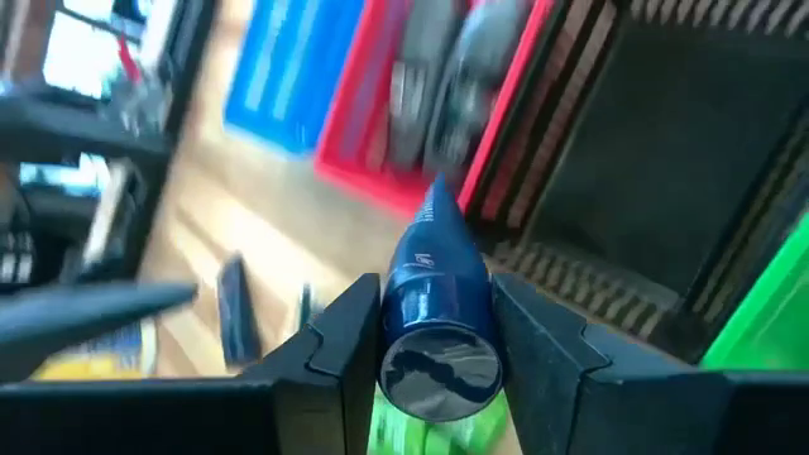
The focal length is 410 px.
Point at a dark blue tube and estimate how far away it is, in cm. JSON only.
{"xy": [443, 365], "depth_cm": 8.5}
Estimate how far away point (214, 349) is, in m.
0.413
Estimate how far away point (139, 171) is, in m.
0.506
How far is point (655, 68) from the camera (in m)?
0.204
